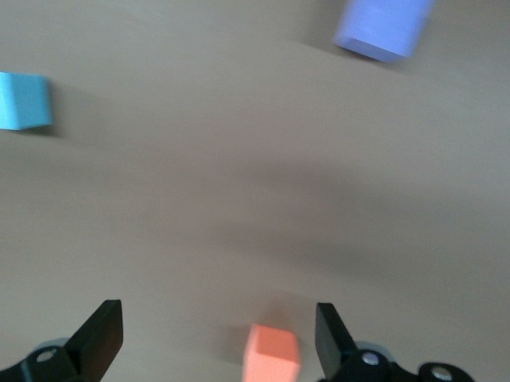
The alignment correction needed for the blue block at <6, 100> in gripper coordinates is 23.8 centimetres left and 13.1 centimetres up.
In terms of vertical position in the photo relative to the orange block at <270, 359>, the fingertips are further up.
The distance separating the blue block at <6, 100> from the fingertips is 33.8 centimetres.
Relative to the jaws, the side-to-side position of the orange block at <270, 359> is 4.9 centimetres right.
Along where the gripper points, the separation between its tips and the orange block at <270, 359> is 25.0 centimetres.
